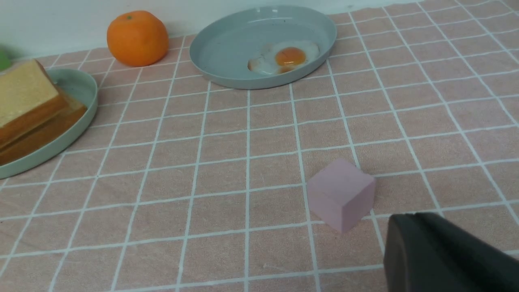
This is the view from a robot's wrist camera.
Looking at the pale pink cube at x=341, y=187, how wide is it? ~4.9 cm
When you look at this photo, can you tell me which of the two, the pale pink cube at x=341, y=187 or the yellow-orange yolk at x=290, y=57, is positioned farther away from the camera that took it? The yellow-orange yolk
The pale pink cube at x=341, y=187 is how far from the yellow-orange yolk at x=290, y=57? ~23.2 cm
